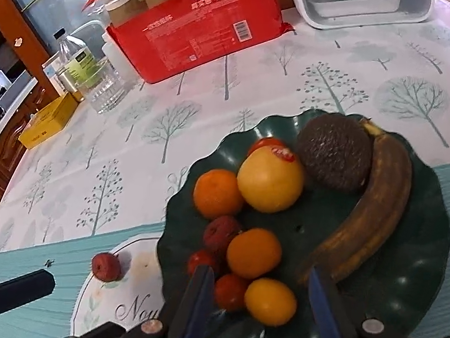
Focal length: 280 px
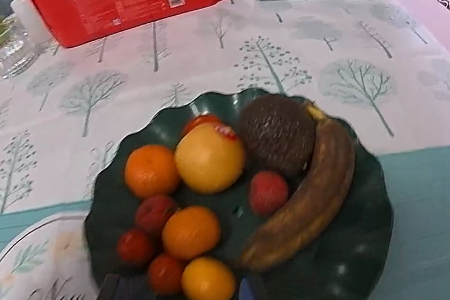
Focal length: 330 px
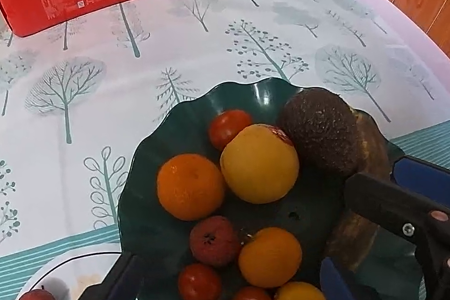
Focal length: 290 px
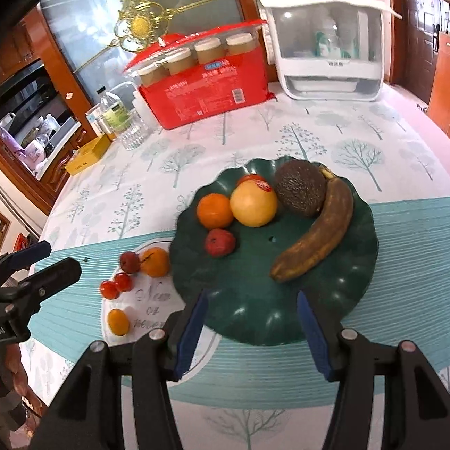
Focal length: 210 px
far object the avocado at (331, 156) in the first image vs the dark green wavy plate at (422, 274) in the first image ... the avocado
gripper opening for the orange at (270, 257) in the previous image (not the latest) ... 40 millimetres
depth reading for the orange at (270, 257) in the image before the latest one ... 164 millimetres
